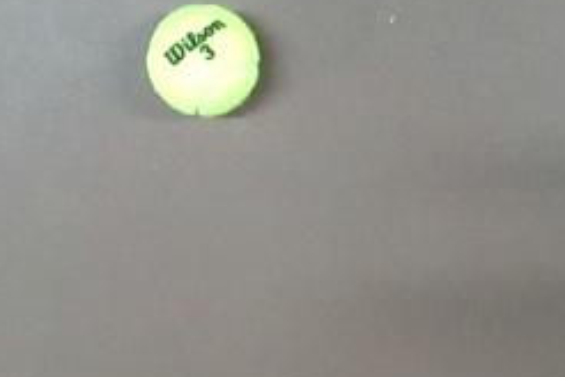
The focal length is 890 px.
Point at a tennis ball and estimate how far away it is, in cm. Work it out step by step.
Pixel: (203, 58)
Endpoints: (203, 5), (203, 116)
Size in the image = 116 − 5 = 111 px
True size ≈ 6.6 cm
Depth = focal length × true size ÷ size in the image = 890 × 6.6 ÷ 111 = 52.9 cm
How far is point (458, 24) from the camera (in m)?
0.580
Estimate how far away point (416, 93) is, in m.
0.588
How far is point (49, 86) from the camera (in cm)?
59.2
